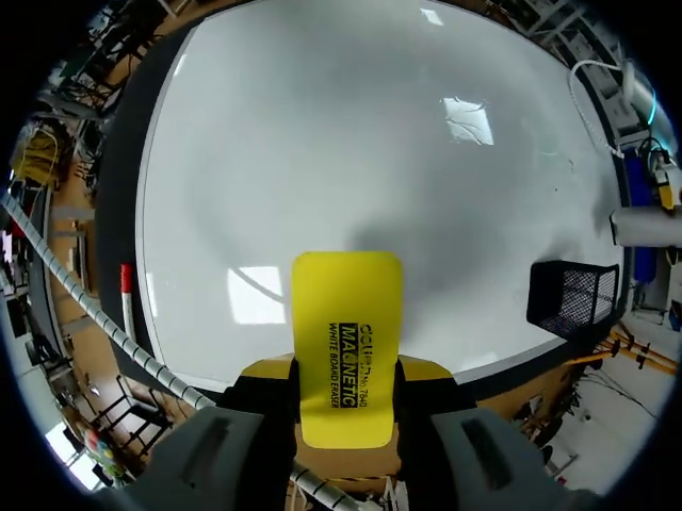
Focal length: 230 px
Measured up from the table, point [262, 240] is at 0.0 cm.
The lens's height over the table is 18.5 cm.
